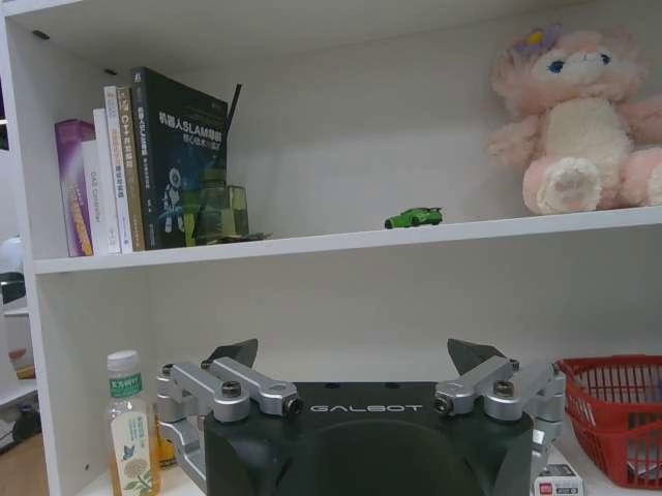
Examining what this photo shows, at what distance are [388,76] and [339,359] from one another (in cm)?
49.5

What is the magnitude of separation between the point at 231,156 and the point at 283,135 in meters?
0.11

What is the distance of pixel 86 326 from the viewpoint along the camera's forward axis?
632mm

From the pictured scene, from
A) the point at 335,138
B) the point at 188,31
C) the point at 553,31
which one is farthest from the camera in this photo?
the point at 335,138

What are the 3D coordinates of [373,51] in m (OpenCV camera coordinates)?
(0.070, -0.339, 0.682)

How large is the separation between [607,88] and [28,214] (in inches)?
31.00

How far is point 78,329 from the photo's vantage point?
0.62 metres

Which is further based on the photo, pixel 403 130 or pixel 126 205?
pixel 403 130

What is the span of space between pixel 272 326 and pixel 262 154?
0.31 meters

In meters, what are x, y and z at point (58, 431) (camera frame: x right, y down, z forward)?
(-0.386, 0.254, 0.568)

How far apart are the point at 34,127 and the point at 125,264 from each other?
0.25 m

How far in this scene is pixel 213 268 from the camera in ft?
2.50

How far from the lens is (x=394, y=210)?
69.2cm

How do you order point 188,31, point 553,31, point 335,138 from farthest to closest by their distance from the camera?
point 335,138 → point 188,31 → point 553,31

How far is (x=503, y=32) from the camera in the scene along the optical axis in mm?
642

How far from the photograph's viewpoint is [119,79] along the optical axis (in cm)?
74.6

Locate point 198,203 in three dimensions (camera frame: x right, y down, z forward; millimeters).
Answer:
(-209, -76, 633)

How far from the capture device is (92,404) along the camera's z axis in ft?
2.07

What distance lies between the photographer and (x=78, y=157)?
23.55 inches

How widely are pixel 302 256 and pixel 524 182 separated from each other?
0.38 meters

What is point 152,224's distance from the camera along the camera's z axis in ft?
1.88

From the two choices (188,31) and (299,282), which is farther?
(299,282)
